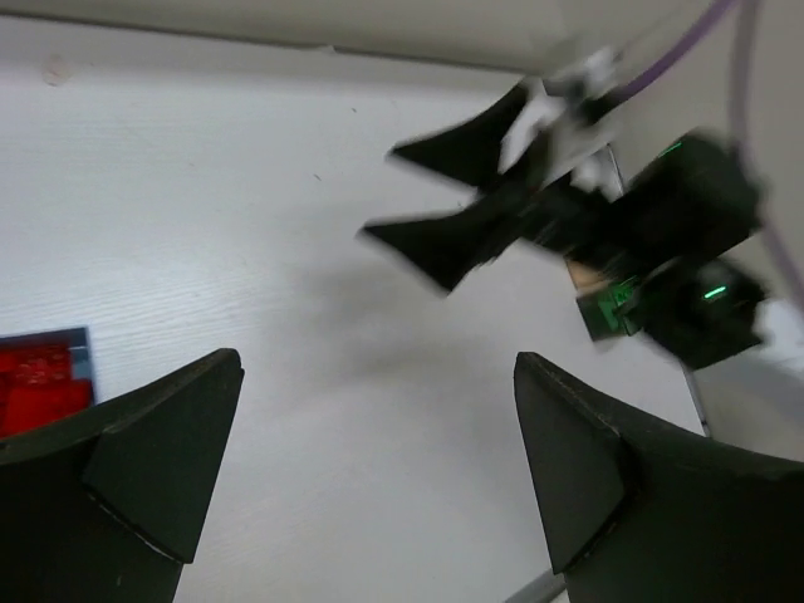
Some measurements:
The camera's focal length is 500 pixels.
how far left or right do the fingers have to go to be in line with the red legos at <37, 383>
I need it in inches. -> 10.5 in left
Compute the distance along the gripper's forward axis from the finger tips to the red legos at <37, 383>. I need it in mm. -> 106 mm
